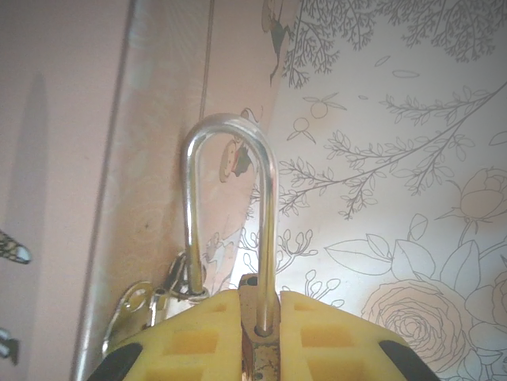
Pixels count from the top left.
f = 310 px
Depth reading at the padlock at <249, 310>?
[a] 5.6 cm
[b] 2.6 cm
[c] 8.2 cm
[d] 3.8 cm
[c]
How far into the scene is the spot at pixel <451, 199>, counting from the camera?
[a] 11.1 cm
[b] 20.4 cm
[a]
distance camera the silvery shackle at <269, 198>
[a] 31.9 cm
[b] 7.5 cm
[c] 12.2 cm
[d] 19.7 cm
[b]
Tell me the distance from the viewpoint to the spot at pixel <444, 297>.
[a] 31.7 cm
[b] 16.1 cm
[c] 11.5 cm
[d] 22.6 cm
[c]
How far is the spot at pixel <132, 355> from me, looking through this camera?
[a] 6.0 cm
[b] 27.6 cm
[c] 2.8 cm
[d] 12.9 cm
[a]
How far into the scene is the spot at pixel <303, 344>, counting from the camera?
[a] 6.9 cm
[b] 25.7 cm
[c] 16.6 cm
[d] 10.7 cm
[a]
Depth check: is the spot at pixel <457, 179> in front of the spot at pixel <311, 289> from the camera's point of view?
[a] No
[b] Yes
[b]
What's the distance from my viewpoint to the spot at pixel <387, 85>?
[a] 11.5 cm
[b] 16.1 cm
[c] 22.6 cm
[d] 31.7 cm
[a]
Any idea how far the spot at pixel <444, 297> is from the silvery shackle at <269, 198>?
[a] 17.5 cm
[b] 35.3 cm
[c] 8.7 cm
[c]
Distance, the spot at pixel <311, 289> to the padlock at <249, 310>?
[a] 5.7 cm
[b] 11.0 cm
[a]
